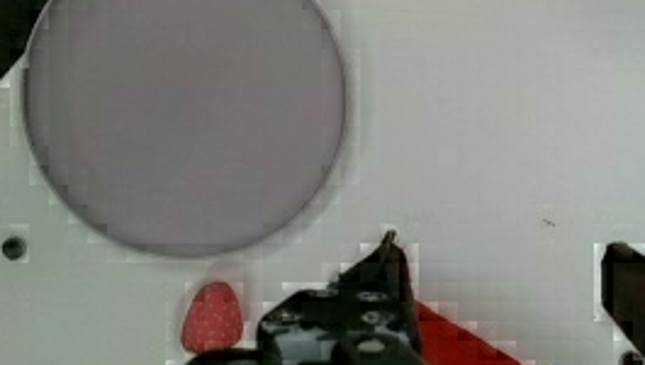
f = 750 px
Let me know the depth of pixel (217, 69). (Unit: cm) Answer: 43.9 cm
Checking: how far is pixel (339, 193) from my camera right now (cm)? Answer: 46.0 cm
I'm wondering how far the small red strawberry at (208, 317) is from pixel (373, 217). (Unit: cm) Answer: 11.6 cm
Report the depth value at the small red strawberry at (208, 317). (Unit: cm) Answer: 46.3 cm
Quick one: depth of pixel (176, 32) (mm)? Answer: 435 mm
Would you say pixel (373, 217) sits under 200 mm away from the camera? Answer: No
